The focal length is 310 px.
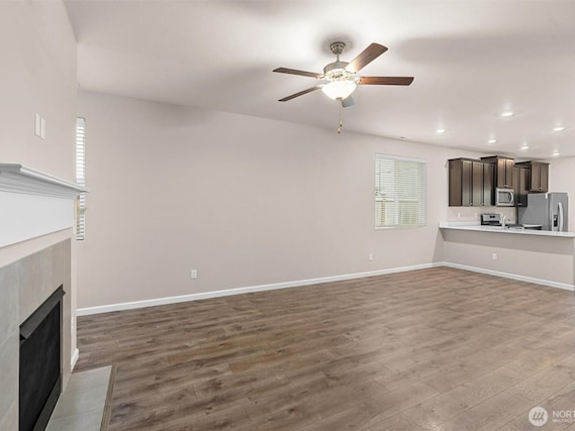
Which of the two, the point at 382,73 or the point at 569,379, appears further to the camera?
the point at 382,73

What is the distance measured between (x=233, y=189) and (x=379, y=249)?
308 cm

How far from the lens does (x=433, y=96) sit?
12.3ft

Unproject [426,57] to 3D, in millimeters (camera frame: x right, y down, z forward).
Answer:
(1264, -1434, 2775)

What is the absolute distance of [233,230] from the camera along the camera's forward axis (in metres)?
4.65

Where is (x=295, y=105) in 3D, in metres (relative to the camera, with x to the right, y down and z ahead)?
(0.11, -1.48, 4.18)

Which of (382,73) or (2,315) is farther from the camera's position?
(382,73)

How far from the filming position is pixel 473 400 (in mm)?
2043

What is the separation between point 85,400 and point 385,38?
3.37 meters

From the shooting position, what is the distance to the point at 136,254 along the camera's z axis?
407 centimetres

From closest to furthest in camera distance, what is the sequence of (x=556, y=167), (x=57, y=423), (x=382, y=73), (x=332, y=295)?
(x=57, y=423) < (x=382, y=73) < (x=332, y=295) < (x=556, y=167)

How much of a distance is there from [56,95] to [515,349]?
13.5 feet

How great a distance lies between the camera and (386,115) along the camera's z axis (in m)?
4.60

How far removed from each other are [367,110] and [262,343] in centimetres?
334

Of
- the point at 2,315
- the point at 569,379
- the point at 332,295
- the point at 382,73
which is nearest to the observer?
the point at 2,315

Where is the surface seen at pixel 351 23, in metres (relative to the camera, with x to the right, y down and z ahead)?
(0.47, -1.42, 2.29)

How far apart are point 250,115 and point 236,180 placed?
3.26 ft

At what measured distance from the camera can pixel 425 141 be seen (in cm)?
636

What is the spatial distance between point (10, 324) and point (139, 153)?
3171 mm

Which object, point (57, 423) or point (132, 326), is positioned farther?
point (132, 326)

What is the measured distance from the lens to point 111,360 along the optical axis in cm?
270

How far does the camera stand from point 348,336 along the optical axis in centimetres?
311

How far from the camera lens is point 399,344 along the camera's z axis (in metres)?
2.92
